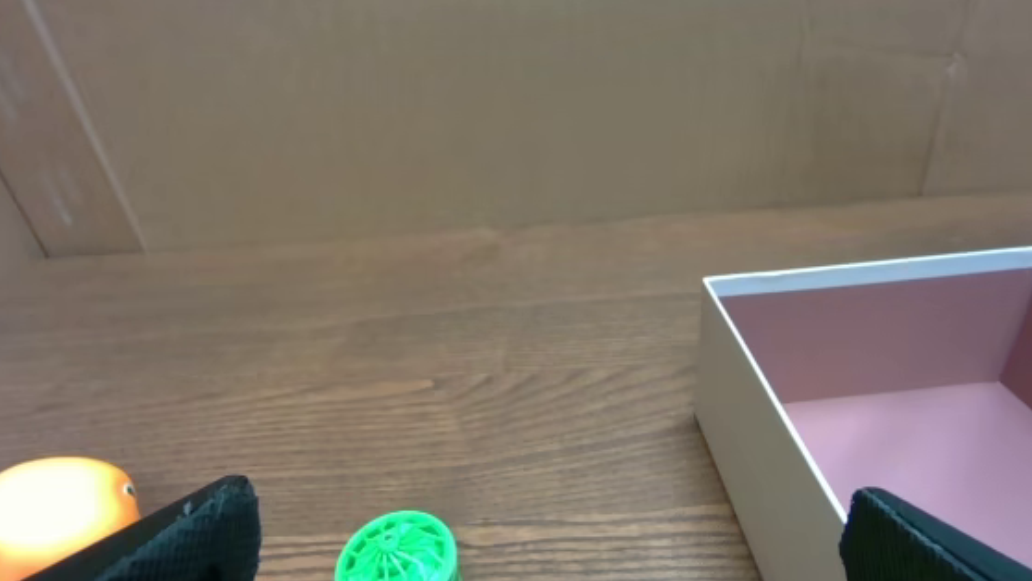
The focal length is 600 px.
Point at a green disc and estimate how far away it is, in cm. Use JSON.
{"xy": [396, 567], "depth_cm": 24.7}
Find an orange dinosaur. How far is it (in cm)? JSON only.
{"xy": [37, 513], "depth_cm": 25.8}
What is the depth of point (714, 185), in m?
0.593
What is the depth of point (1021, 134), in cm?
57.9
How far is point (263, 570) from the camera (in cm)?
27.8
